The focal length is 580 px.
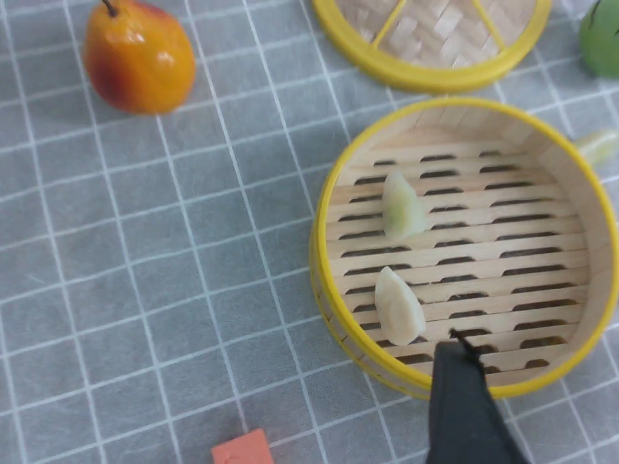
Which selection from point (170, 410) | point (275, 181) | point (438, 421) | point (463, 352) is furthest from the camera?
point (275, 181)

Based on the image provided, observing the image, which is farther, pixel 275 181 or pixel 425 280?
pixel 275 181

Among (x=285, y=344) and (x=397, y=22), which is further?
(x=397, y=22)

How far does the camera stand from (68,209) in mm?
464

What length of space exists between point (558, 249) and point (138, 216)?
0.327 meters

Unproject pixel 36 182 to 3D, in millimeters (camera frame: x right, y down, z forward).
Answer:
(-213, -38, 469)

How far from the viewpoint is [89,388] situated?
1.392ft

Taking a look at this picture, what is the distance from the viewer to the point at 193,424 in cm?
42.1

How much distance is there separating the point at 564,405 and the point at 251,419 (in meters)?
0.240

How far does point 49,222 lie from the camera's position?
460 millimetres

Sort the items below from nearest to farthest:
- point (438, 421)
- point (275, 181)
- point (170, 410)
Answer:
point (438, 421) < point (170, 410) < point (275, 181)

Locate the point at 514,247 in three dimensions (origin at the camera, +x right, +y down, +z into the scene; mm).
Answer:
(158, 12, 441)

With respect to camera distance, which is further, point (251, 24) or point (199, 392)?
point (251, 24)

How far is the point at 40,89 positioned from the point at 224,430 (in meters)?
0.312

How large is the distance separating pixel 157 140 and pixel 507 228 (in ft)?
0.952

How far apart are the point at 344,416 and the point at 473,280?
0.461 feet

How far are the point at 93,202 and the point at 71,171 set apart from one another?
0.108 feet

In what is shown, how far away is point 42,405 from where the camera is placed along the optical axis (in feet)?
1.374

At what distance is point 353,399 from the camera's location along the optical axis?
17.06 inches

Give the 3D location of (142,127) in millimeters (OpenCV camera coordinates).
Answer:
(-137, -86, 489)

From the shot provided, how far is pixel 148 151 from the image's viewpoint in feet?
1.585

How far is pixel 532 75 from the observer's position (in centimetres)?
53.1

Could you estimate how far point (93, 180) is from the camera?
1.550 ft
